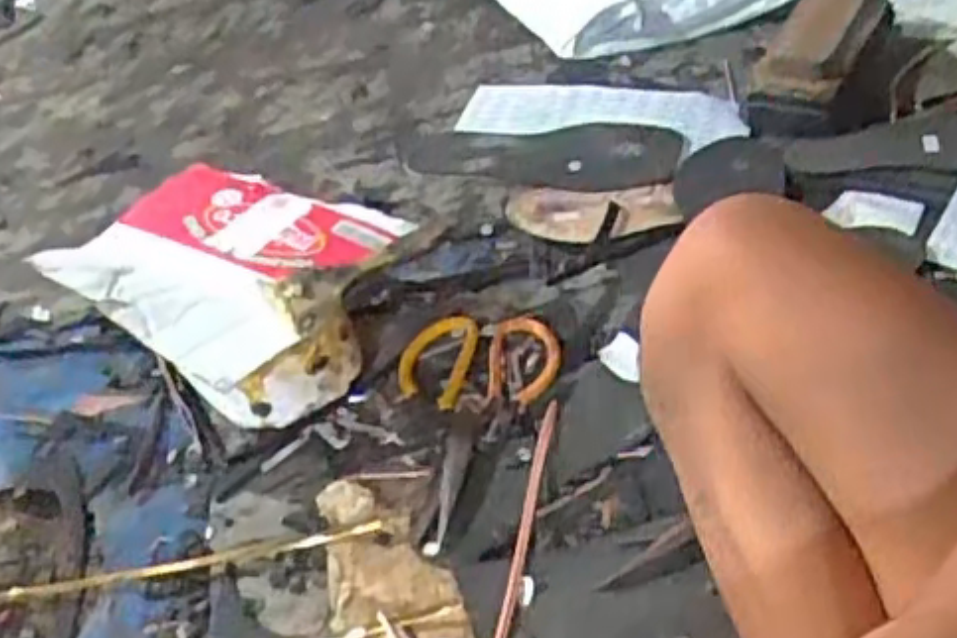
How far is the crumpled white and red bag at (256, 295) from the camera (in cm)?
86.2
